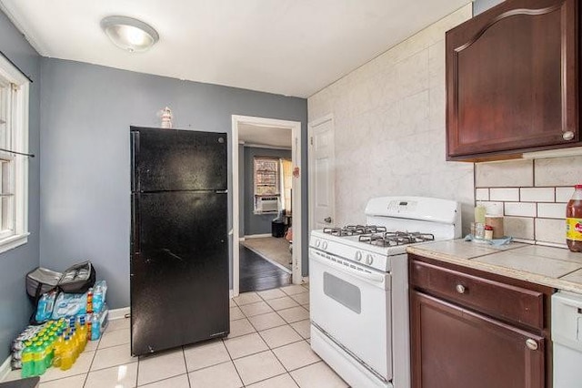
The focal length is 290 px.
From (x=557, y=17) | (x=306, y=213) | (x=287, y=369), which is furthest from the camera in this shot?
(x=306, y=213)

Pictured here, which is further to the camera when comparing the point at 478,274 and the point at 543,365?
the point at 478,274

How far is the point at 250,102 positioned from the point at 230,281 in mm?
2101

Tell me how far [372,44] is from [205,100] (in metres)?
1.81

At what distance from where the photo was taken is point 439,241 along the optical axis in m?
1.70

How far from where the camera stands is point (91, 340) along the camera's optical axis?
2.35 m

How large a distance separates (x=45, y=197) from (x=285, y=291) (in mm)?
2546

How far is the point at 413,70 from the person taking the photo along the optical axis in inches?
88.5

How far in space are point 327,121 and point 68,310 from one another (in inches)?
118

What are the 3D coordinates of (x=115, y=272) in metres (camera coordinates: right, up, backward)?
(-1.69, -0.76, -2.78)

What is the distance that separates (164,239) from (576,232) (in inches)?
93.1

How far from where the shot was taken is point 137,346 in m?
2.04

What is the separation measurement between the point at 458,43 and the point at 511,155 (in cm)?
69

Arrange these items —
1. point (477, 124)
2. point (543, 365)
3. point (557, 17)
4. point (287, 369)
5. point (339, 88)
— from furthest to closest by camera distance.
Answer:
1. point (339, 88)
2. point (287, 369)
3. point (477, 124)
4. point (557, 17)
5. point (543, 365)

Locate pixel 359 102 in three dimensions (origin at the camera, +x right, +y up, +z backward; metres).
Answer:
(0.67, 0.89, -2.83)

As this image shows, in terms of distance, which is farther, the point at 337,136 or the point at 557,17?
the point at 337,136

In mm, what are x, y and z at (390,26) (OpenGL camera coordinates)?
(734, 1230, -2135)

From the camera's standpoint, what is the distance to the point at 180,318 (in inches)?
84.5

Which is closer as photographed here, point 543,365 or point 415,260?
point 543,365

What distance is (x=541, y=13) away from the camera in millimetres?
1277

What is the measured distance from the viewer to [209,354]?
214cm

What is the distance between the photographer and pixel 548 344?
1.01m

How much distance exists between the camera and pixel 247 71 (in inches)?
114
